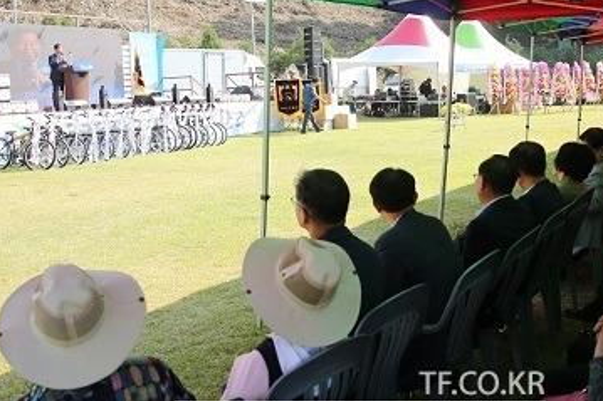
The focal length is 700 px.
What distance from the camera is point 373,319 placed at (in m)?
2.32

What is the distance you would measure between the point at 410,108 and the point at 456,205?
65.1ft

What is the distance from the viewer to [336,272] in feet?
7.18

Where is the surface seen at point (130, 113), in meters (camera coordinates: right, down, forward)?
(-3.71, -1.92, 15.53)

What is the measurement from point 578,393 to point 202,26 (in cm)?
7044

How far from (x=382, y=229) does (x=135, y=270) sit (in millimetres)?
2709

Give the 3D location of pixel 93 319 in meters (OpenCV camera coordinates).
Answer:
(-0.55, 0.31, 1.95)

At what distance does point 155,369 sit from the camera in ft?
6.62

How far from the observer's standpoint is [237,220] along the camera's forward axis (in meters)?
8.56

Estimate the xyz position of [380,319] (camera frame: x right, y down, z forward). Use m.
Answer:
(0.26, 0.39, 2.36)

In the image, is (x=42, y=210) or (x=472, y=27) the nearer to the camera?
(x=42, y=210)

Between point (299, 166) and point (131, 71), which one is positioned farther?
point (131, 71)

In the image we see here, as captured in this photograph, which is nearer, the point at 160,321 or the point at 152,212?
the point at 160,321

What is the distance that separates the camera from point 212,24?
7023 cm

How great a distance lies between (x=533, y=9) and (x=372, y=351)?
226 inches

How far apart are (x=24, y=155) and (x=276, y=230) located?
745cm

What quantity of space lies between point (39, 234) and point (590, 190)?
20.0 ft

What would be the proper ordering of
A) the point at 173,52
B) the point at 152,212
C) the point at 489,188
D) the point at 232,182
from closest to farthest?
the point at 489,188, the point at 152,212, the point at 232,182, the point at 173,52

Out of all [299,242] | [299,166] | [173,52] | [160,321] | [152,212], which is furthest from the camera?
[173,52]

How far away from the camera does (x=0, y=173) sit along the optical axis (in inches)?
514

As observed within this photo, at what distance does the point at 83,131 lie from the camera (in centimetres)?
1431

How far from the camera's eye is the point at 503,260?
316cm

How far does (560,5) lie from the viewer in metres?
6.80
